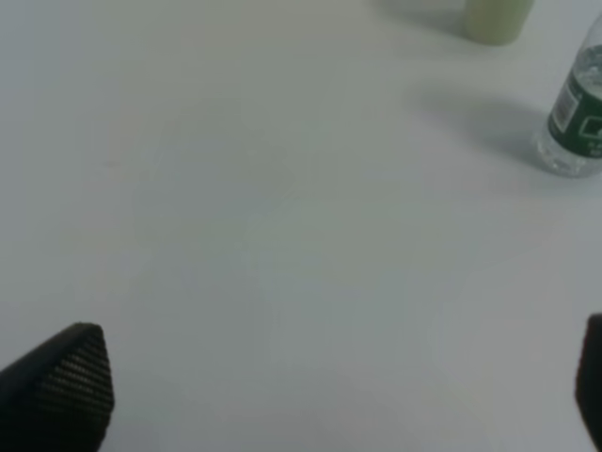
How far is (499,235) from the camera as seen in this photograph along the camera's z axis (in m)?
0.373

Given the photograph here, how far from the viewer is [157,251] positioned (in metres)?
0.365

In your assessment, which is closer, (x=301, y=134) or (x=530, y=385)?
(x=530, y=385)

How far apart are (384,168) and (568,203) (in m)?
0.126

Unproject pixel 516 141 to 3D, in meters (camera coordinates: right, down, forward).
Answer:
(0.155, -0.065, 0.424)

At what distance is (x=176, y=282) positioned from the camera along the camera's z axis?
0.352 metres

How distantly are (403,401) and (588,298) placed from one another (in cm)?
13.3

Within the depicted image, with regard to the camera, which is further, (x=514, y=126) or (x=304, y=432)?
(x=514, y=126)

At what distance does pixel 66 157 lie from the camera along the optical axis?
1.363 feet

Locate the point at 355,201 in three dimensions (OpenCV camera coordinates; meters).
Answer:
(0.034, -0.019, 0.391)

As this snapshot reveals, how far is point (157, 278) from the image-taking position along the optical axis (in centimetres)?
35.3

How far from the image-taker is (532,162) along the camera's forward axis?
411mm

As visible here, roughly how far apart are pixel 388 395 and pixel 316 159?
0.179 metres

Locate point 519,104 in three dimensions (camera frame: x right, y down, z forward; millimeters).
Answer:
(166, -98, 448)

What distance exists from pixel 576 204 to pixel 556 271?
0.060 m

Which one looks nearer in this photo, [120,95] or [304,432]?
[304,432]

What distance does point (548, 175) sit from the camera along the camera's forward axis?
15.89 inches

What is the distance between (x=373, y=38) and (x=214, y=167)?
0.198m

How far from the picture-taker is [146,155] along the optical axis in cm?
41.7

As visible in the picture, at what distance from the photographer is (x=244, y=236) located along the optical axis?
0.373 metres

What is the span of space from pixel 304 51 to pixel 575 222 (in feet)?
0.845
